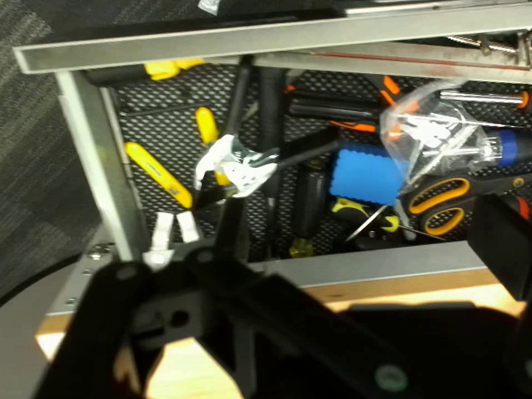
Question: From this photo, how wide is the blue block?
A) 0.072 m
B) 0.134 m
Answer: A

